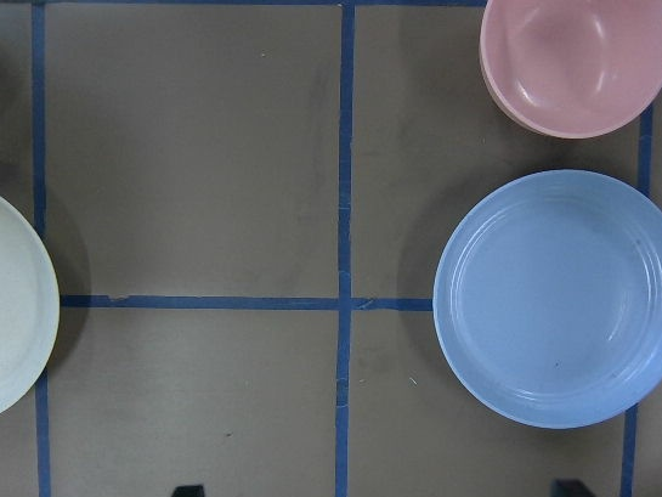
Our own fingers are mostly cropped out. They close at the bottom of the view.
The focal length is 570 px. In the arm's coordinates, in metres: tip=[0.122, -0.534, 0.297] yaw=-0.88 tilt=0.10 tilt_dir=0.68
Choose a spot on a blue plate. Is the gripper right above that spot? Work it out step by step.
Blue plate: at (564, 288)
Spot straight below the gripper: (348, 358)
Gap right in the image: about 0.175 m
Gap up in the image: about 0.054 m
Image right, in the arm's axes = (cos(yaw), sin(yaw)) = (cos(-0.88), sin(-0.88)) = (0.637, -0.771)
Image up, in the arm's axes = (-sin(yaw), cos(yaw)) = (0.771, 0.637)
Move = gap right * image right + gap up * image up = 0.175 * (0.637, -0.771) + 0.054 * (0.771, 0.637) = (0.153, -0.101) m
New position = tip + move = (0.122, -0.534) + (0.153, -0.101) = (0.275, -0.635) m
Length of the move = sqrt(0.153^2 + (-0.101)^2) = 0.183 m
Lined up (within 0.02 m)? 0.183 >= 0.02, so no
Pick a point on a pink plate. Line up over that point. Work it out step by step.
Pink plate: at (575, 67)
Spot straight below the gripper: (348, 358)
Gap right in the image: about 0.181 m
Gap up in the image: about 0.225 m
Image right, in the arm's axes = (cos(yaw), sin(yaw)) = (cos(-0.88), sin(-0.88)) = (0.637, -0.771)
Image up, in the arm's axes = (-sin(yaw), cos(yaw)) = (0.771, 0.637)
Move = gap right * image right + gap up * image up = 0.181 * (0.637, -0.771) + 0.225 * (0.771, 0.637) = (0.289, 0.004) m
New position = tip + move = (0.122, -0.534) + (0.289, 0.004) = (0.411, -0.530) m
Length of the move = sqrt(0.289^2 + 0.004^2) = 0.289 m
Lined up to begin with (within 0.02 m)? 0.289 >= 0.02, so no
